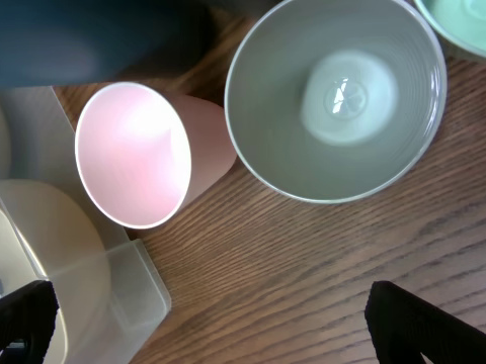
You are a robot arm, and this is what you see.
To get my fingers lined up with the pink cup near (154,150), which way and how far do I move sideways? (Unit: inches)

Probably 1.4 in to the left.

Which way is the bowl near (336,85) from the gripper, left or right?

I'd say right.

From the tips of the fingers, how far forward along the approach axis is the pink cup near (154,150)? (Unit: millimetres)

135 mm.

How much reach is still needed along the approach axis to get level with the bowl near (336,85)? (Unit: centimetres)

12.2 cm in the pointing direction.

